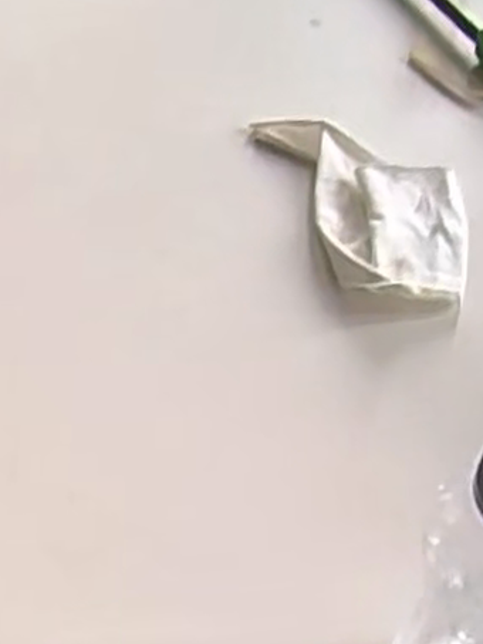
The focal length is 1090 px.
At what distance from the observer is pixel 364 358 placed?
0.69 meters

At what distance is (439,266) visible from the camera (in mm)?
735

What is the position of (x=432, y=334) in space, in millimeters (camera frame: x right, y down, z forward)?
(124, 8, 701)

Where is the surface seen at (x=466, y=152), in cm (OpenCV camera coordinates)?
(17.1, -12.8, 81.9)

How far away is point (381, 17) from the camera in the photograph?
3.025 feet

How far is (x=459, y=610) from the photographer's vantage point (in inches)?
18.79

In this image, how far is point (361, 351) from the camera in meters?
0.69

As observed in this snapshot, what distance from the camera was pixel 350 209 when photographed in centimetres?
75.6

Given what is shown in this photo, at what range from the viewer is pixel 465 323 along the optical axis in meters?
0.71

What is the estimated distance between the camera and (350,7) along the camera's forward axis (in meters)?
0.92

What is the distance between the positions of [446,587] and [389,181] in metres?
0.36

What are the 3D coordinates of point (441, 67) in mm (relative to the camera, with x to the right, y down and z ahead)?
(162, -207, 878)

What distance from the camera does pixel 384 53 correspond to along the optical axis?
88.5 centimetres
